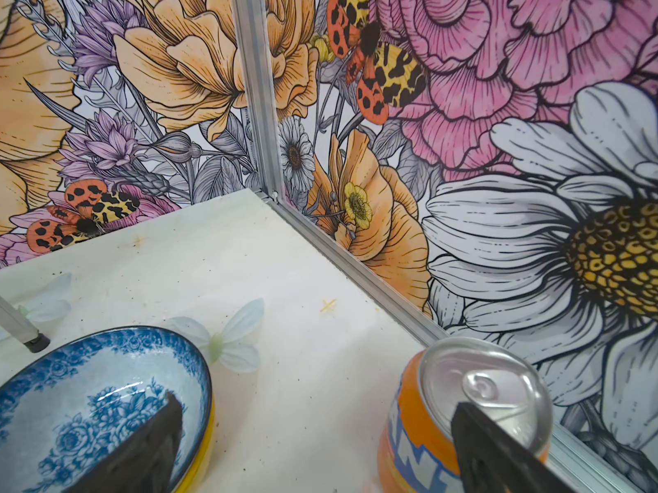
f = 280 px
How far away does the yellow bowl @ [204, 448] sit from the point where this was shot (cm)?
Approximately 14.6 centimeters.
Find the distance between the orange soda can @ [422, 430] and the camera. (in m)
It's roughly 0.117 meters from the lens.
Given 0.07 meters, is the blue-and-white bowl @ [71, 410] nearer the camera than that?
Nope.
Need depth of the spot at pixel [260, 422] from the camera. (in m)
Roughly 0.215 meters.
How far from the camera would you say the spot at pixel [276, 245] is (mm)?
It's roughly 394 millimeters from the lens.
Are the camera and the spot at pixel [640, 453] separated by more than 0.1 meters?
Yep.
